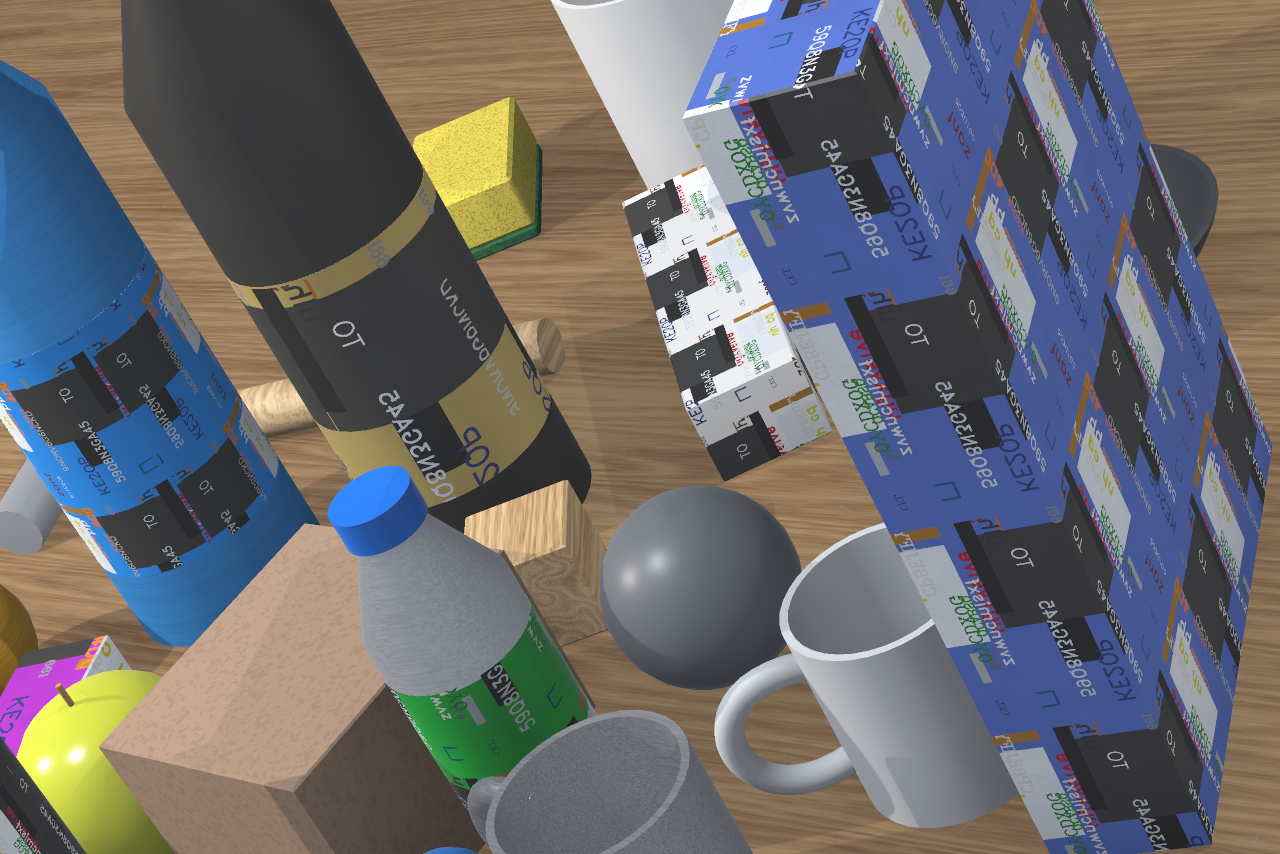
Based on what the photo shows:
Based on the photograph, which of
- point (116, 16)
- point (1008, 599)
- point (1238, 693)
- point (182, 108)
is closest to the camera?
point (1008, 599)

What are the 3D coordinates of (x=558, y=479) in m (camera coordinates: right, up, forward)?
(-0.033, -0.021, 1.209)

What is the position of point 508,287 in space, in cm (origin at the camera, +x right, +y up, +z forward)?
(-6.2, 6.5, 139.9)

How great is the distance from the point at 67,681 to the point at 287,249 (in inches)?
8.43

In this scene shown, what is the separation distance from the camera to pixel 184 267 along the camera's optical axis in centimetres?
157.4

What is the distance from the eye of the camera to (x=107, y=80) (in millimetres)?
1842

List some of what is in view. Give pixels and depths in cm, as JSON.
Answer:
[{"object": "mug", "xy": [872, 694], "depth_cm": 94.2}, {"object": "bottle", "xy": [452, 633], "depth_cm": 97.3}]

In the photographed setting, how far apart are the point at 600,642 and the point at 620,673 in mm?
25

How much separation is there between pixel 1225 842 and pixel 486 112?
68.1 cm

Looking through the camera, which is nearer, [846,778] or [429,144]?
[846,778]

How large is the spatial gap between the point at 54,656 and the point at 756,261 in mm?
517

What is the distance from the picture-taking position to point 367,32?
1722 mm

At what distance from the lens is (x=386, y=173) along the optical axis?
113.2 centimetres

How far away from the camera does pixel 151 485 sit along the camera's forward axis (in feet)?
3.998

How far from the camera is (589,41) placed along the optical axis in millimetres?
1348

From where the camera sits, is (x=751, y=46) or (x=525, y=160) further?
(x=525, y=160)

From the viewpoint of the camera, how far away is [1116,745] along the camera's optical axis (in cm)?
89.5

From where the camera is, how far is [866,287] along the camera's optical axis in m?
0.810
